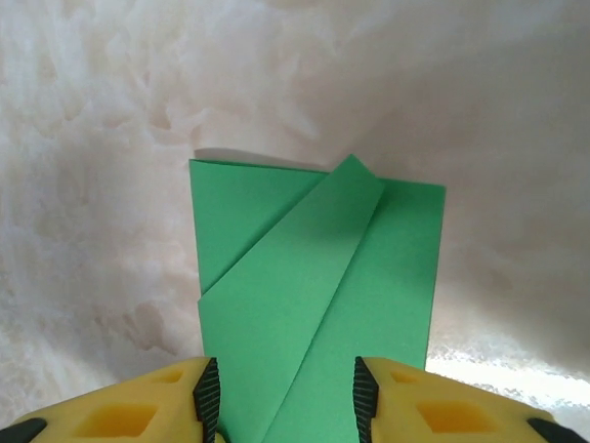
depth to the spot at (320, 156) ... 12.4 cm
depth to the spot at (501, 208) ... 9.7 cm
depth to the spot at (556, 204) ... 9.0 cm
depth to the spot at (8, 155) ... 26.6 cm
